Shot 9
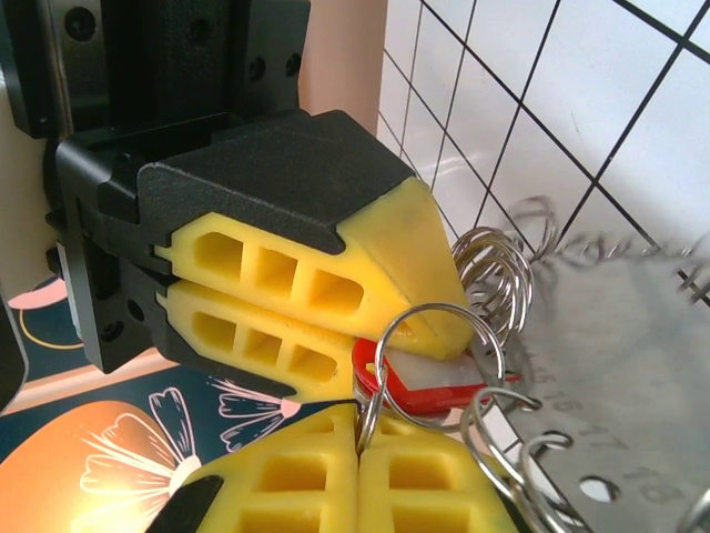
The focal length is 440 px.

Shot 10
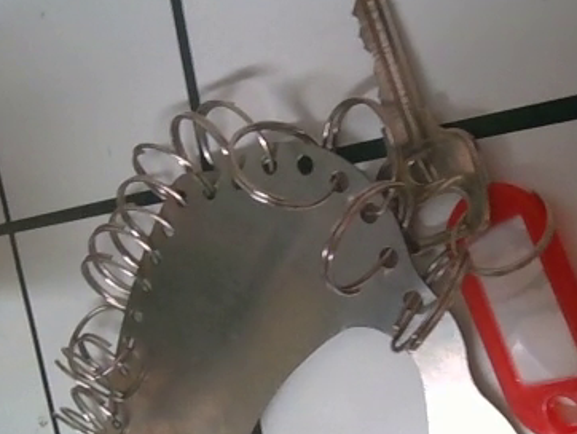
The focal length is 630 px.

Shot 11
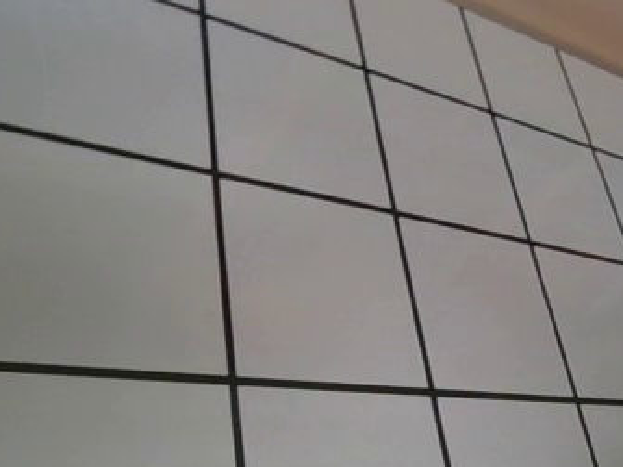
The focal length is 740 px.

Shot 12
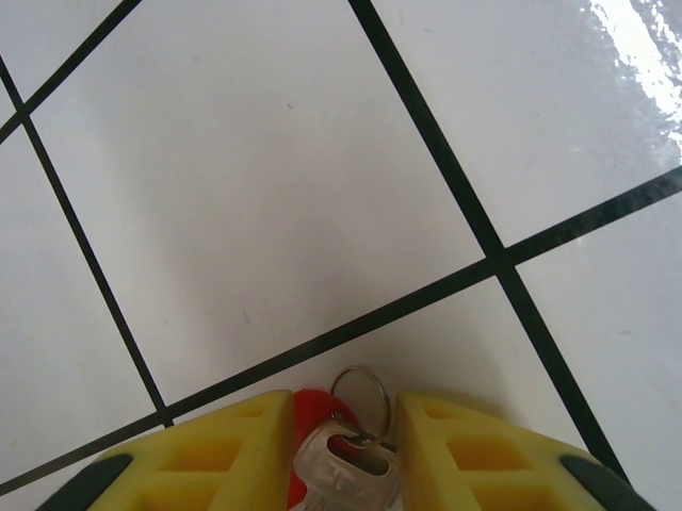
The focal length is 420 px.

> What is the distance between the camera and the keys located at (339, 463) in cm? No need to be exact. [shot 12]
The depth is 9cm.
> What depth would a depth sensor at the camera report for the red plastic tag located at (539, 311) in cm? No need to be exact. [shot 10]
I'd say 11cm.
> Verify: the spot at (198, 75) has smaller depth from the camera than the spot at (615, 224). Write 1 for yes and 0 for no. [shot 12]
0
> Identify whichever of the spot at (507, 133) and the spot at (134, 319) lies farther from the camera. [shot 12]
The more distant is the spot at (134, 319).
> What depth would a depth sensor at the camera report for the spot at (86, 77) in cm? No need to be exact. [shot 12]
I'd say 12cm.
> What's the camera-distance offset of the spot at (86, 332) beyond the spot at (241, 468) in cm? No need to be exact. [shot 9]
Looks like 5cm.
